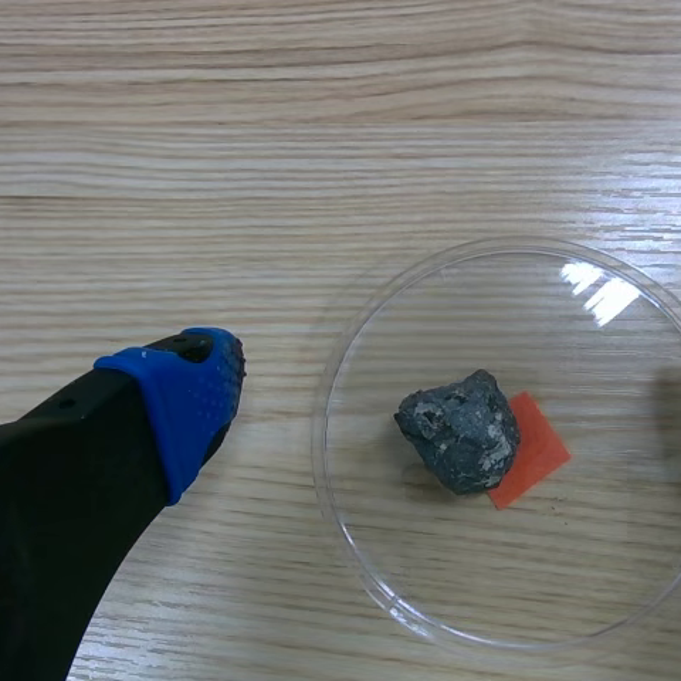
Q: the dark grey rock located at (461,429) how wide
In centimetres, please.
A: 2.2 cm
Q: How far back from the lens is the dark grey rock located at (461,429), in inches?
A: 4.6 in
